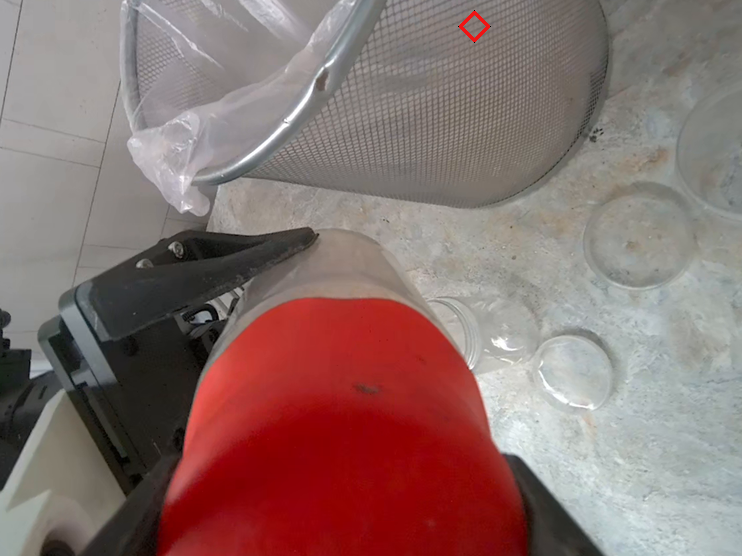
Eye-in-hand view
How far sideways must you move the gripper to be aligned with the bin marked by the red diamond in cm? 6.4 centimetres to the right.
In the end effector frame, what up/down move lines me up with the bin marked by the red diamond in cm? 7.1 centimetres up.
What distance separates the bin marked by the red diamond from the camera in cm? 20.8 centimetres.
